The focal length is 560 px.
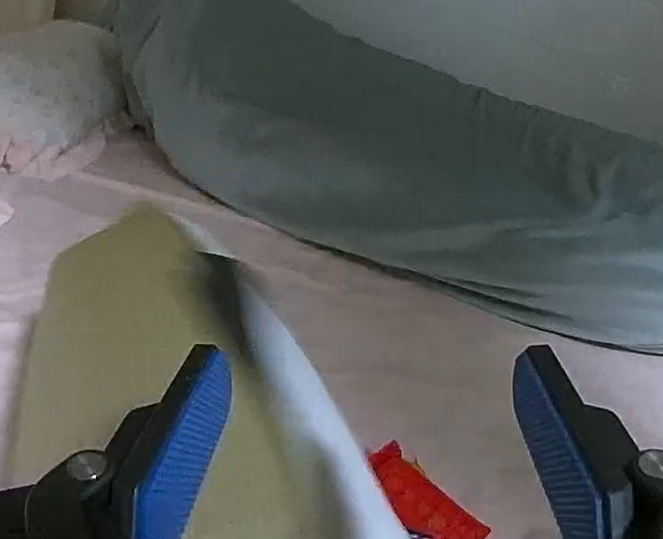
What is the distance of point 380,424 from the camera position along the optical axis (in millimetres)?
486

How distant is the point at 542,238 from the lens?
67.0cm

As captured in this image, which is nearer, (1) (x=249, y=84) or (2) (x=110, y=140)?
(1) (x=249, y=84)

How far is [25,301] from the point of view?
19.82 inches

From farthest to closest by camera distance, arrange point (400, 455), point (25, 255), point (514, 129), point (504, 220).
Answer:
point (514, 129) → point (504, 220) → point (25, 255) → point (400, 455)

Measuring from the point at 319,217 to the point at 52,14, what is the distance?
0.977m

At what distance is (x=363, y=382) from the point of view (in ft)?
1.744

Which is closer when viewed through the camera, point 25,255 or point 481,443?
point 481,443

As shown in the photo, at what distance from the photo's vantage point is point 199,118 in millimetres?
797

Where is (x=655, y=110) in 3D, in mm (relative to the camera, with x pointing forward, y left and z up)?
(1223, -832, 397)

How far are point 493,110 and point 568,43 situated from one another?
440mm

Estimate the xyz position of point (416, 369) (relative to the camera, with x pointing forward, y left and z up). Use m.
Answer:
(0.567, -0.086, -0.104)

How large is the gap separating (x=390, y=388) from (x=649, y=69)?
45.69 inches

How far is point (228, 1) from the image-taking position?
33.70 inches

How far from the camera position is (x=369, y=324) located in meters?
0.620

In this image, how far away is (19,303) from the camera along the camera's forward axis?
1.637 ft

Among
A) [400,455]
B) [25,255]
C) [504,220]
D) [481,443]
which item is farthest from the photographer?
[504,220]

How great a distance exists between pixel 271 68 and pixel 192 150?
0.174 meters

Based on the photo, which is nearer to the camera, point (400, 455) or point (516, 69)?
point (400, 455)

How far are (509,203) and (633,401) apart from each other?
30.3 cm

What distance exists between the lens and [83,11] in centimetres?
121.5

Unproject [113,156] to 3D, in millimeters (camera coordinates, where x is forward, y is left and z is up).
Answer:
(848, 356, 176)

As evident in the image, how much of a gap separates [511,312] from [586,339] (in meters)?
0.112
